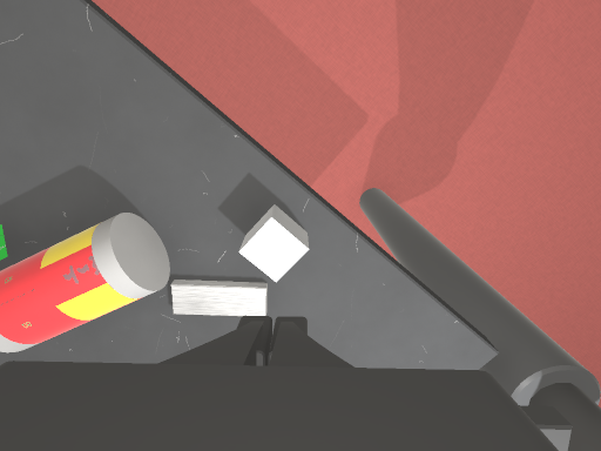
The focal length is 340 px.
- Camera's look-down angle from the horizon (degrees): 72 deg
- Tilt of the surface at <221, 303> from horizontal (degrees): 0 deg
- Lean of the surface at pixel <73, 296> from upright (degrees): 85 deg
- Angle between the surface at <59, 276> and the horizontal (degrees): 24 deg
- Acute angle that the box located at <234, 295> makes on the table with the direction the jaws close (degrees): 2 deg
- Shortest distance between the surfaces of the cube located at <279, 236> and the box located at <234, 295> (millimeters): 22 millimetres
